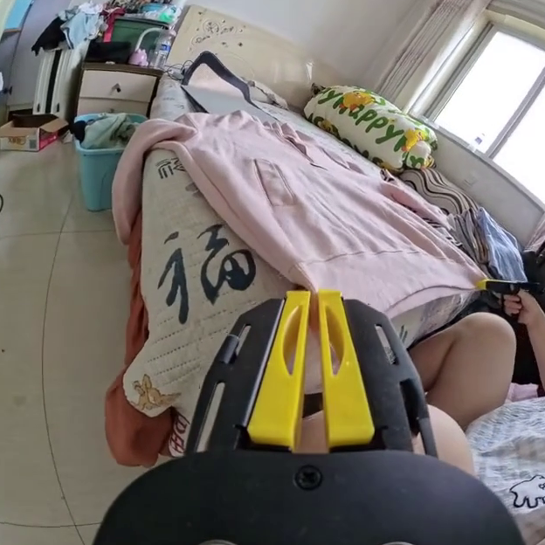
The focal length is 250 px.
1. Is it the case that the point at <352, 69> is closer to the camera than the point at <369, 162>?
No.
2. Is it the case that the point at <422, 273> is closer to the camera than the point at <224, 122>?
Yes.
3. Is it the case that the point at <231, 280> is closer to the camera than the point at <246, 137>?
Yes.
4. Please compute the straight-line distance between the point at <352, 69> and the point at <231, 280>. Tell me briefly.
roughly 110.3 inches
